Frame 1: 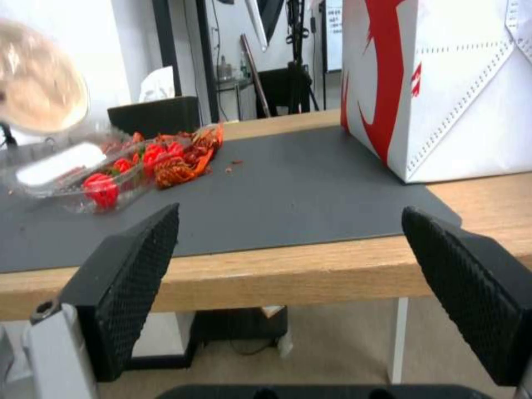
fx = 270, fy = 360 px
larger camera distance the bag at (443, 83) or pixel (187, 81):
Pixel (187, 81)
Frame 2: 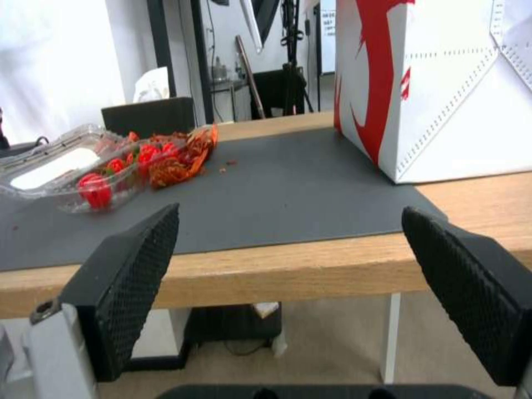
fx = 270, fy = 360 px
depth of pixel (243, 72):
263.3 centimetres
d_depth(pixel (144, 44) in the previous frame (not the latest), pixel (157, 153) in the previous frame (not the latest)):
52.5 centimetres
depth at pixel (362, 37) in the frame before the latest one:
34.5 centimetres
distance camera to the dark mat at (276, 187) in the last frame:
30.9 centimetres
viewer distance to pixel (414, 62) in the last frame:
24.3 centimetres
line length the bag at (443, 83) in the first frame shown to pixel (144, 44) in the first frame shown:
98.2 centimetres
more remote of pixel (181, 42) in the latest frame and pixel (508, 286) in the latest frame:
Pixel (181, 42) in the latest frame
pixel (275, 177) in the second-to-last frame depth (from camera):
33.7 centimetres
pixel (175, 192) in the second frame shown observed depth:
35.0 centimetres
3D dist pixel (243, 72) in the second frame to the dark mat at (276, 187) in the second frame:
251.5 centimetres
